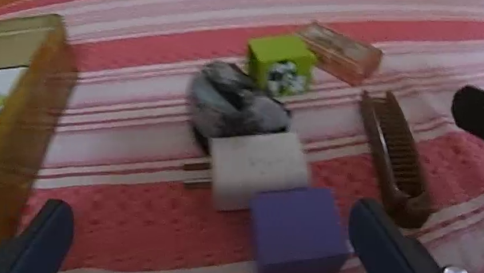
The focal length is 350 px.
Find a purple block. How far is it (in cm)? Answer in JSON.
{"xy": [298, 233], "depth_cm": 13.7}
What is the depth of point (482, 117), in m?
0.107
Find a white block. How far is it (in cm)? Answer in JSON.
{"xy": [248, 166], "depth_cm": 16.6}
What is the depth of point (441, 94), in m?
0.235
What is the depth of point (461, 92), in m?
0.119
